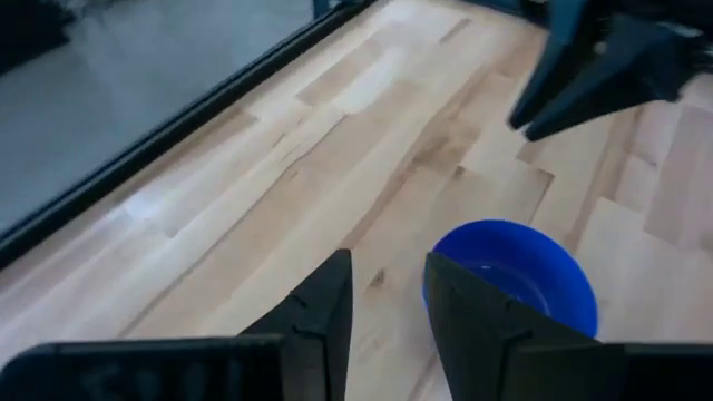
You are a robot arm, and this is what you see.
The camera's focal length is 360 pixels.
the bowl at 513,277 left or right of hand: right
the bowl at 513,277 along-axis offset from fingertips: 167 mm
